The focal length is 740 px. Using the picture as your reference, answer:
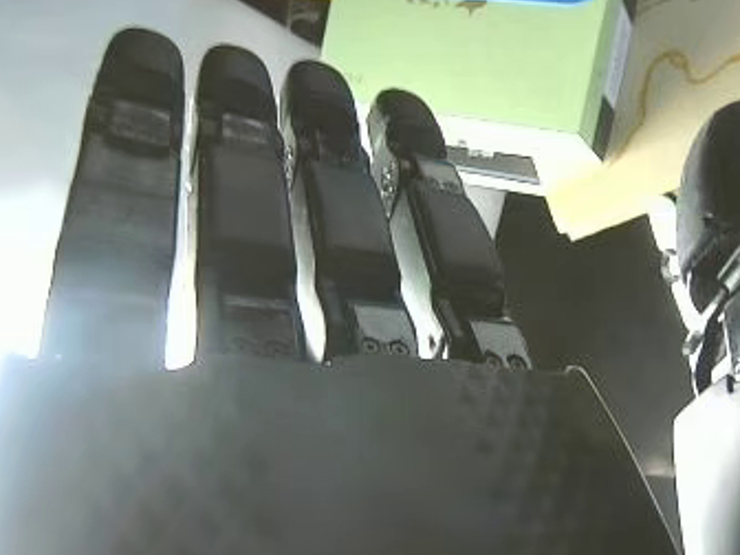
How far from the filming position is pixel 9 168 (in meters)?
0.478

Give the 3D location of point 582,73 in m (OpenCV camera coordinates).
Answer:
(0.117, -0.113, 0.401)

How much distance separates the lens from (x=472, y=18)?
0.435 m

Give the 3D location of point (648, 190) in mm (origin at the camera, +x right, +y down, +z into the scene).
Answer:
(178, -57, 454)

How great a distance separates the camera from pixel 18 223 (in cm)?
48.8

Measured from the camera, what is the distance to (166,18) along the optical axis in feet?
1.775

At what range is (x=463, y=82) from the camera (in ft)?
1.424

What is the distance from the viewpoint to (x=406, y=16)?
455mm

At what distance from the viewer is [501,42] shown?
1.399 feet

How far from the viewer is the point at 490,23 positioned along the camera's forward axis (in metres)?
0.430

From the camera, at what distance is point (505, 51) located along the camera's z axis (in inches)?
16.71
